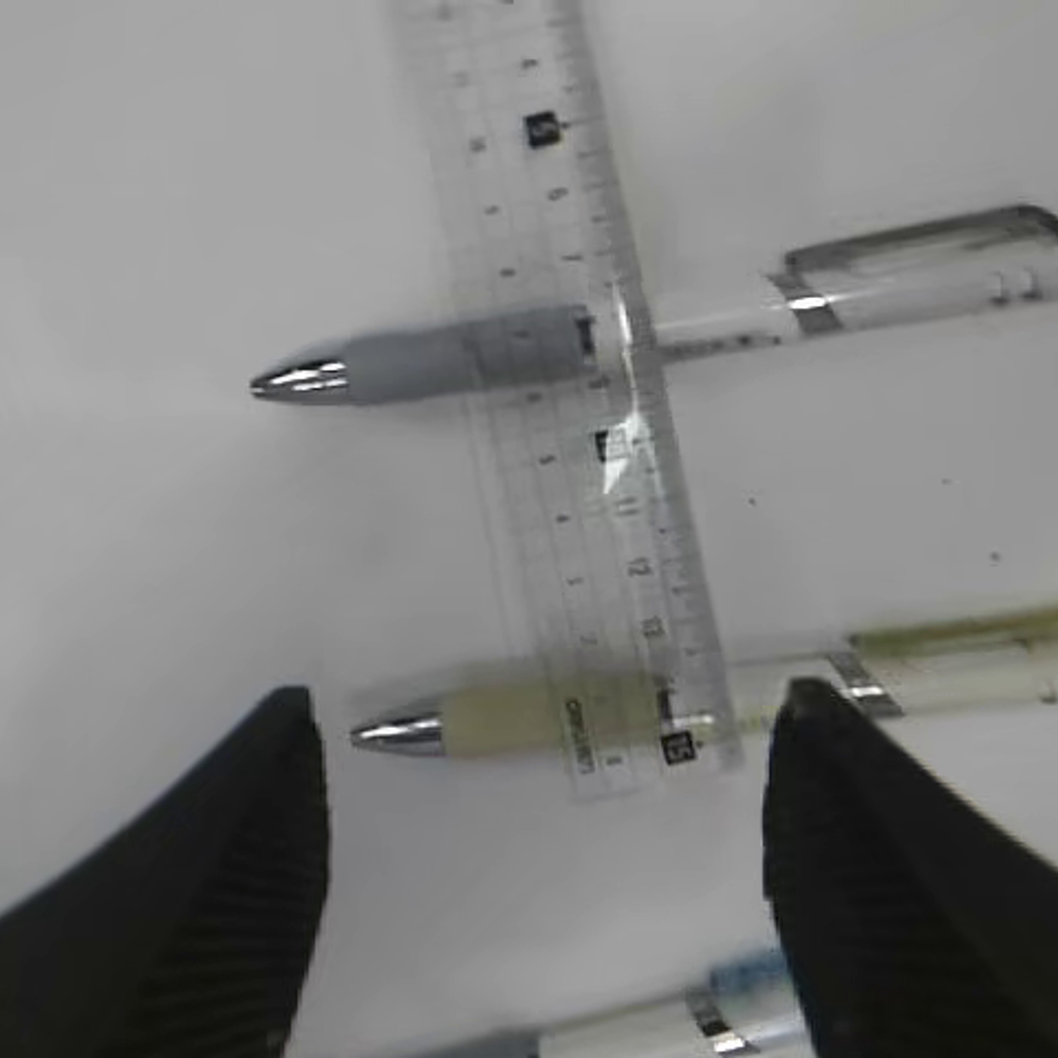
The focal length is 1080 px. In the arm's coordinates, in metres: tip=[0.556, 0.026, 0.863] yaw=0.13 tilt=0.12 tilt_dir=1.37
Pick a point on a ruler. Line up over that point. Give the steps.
Ruler: pixel (549, 331)
Going straight down, the gripper lands at: (521, 521)
Error right in the image ~ 0.005 m
Error up in the image ~ 0.031 m
Image right, in the arm's axes = (cos(yaw), sin(yaw)) = (cos(0.13), sin(0.13)) = (0.992, 0.130)
Image up, in the arm's axes = (-sin(yaw), cos(yaw)) = (-0.130, 0.992)
Move = error right * image right + error up * image up = 0.005 * (0.992, 0.130) + 0.031 * (-0.130, 0.992) = (0.001, 0.031) m
New position = tip + move = (0.556, 0.026) + (0.001, 0.031) = (0.557, 0.057) m
Length of the move = sqrt(0.001**2 + 0.031**2) = 0.031 m
Lined up to begin with (within 0.02 m)? 0.031 >= 0.02, so no
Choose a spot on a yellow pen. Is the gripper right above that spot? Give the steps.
Yellow pen: pixel (944, 655)
Going straight down, the gripper lands at: (521, 521)
Error right in the image ~ 0.074 m
Error up in the image ~ -0.026 m
Image right, in the arm's axes = (cos(yaw), sin(yaw)) = (cos(0.13), sin(0.13)) = (0.992, 0.130)
Image up, in the arm's axes = (-sin(yaw), cos(yaw)) = (-0.130, 0.992)
Move = error right * image right + error up * image up = 0.074 * (0.992, 0.130) + (-0.026) * (-0.130, 0.992) = (0.077, -0.016) m
New position = tip + move = (0.556, 0.026) + (0.077, -0.016) = (0.633, 0.010) m
Length of the move = sqrt(0.077**2 + (-0.016)**2) = 0.079 m
Lined up (within 0.02 m)? 0.079 >= 0.02, so no
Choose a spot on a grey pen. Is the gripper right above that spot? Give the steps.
Grey pen: pixel (461, 355)
Going straight down, the gripper lands at: (521, 521)
Error right in the image ~ -0.010 m
Error up in the image ~ 0.026 m
Image right, in the arm's axes = (cos(yaw), sin(yaw)) = (cos(0.13), sin(0.13)) = (0.992, 0.130)
Image up, in the arm's axes = (-sin(yaw), cos(yaw)) = (-0.130, 0.992)
Move = error right * image right + error up * image up = -0.010 * (0.992, 0.130) + 0.026 * (-0.130, 0.992) = (-0.013, 0.024) m
New position = tip + move = (0.556, 0.026) + (-0.013, 0.024) = (0.543, 0.050) m
Length of the move = sqrt((-0.013)**2 + 0.024**2) = 0.027 m
Lined up (within 0.02 m)? 0.027 >= 0.02, so no
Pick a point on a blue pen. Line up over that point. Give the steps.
Blue pen: pixel (726, 1019)
Going straight down, the gripper lands at: (521, 521)
Error right in the image ~ 0.038 m
Error up in the image ~ -0.096 m
Image right, in the arm's axes = (cos(yaw), sin(yaw)) = (cos(0.13), sin(0.13)) = (0.992, 0.130)
Image up, in the arm's axes = (-sin(yaw), cos(yaw)) = (-0.130, 0.992)
Move = error right * image right + error up * image up = 0.038 * (0.992, 0.130) + (-0.096) * (-0.130, 0.992) = (0.050, -0.090) m
New position = tip + move = (0.556, 0.026) + (0.050, -0.090) = (0.606, -0.064) m
Length of the move = sqrt(0.050**2 + (-0.090)**2) = 0.103 m
Lined up to begin with (within 0.02 m)? 0.103 >= 0.02, so no
